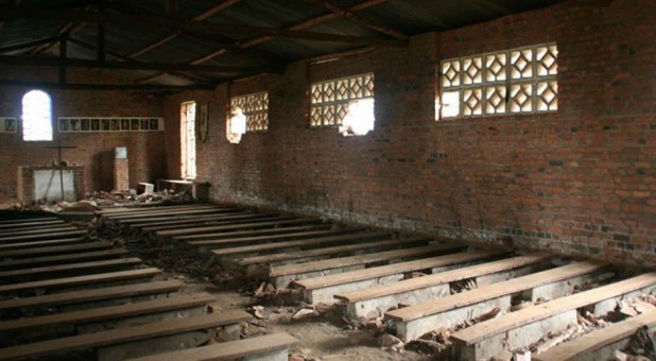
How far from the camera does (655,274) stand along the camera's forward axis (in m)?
5.28

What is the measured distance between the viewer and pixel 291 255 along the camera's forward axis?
6473mm

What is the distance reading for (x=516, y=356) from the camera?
363cm

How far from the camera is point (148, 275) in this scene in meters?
5.58

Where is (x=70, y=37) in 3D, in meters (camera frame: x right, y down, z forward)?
(-5.75, -3.19, 13.15)

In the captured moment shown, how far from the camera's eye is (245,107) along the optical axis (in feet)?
41.4

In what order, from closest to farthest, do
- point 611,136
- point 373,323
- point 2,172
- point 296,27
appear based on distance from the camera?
point 373,323
point 611,136
point 296,27
point 2,172

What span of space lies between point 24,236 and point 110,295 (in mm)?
4105

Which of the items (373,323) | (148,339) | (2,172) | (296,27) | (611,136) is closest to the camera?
(148,339)

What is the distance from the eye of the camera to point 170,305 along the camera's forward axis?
4.46 m

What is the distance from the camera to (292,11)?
8.09 meters

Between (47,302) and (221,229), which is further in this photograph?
(221,229)

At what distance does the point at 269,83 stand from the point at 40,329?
318 inches

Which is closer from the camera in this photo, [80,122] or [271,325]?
[271,325]

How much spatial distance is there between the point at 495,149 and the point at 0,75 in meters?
13.7

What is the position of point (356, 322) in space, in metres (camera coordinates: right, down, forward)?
(0.22, 1.11, 4.62)

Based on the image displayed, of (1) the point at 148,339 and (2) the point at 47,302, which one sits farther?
(2) the point at 47,302

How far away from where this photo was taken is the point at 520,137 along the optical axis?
6609mm

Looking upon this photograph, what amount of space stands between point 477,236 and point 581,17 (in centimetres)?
273

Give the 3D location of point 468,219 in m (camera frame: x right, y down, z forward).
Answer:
(1.73, 0.48, 7.25)

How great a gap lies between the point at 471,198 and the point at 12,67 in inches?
527

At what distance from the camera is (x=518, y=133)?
6629mm

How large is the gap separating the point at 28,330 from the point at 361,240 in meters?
4.61
